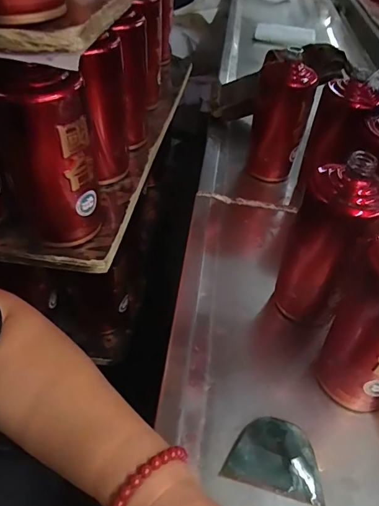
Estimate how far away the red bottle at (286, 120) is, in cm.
65.4
